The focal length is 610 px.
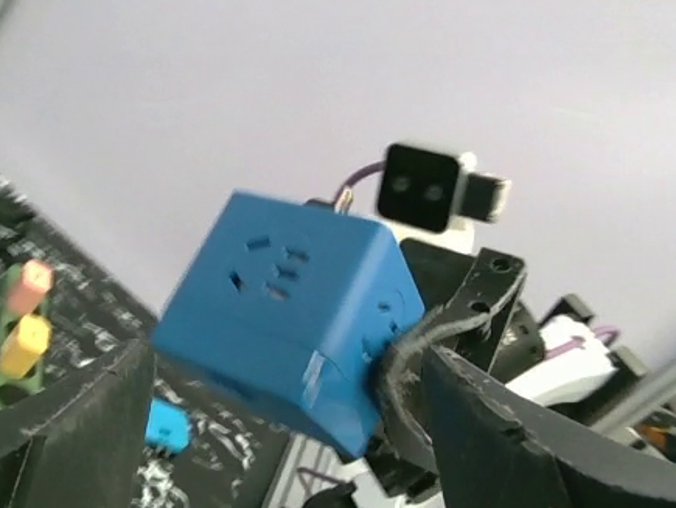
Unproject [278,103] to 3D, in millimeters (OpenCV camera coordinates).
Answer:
(-80, -201, 819)

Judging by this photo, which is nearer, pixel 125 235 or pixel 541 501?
pixel 541 501

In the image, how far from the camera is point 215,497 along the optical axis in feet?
2.201

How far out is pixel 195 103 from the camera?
32.81 inches

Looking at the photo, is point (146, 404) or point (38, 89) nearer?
point (146, 404)

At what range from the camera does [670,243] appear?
80.0cm

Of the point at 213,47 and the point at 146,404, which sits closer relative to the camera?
the point at 146,404

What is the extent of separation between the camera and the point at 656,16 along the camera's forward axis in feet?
2.424

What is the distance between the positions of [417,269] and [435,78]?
1.820ft

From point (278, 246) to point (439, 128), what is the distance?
0.661 m

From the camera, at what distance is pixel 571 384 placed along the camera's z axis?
19.11 inches

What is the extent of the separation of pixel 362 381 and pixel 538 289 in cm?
71.6

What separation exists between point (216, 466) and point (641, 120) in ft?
2.184

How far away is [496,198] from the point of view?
1.041 ft

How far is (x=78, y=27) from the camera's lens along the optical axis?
82.9cm

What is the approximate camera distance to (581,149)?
2.574 feet

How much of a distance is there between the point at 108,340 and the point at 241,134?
0.329m

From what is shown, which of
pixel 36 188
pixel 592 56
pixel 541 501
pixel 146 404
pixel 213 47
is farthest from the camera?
pixel 36 188

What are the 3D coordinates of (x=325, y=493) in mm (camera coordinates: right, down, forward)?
(-12, 237, 589)

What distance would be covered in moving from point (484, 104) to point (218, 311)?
2.247ft

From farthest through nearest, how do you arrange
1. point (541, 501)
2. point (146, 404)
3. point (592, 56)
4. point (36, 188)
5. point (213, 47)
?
1. point (36, 188)
2. point (213, 47)
3. point (592, 56)
4. point (146, 404)
5. point (541, 501)

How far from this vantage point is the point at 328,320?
15.9 centimetres

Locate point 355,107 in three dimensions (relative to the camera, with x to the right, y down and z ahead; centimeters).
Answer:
(2.1, -19.1, 80.8)
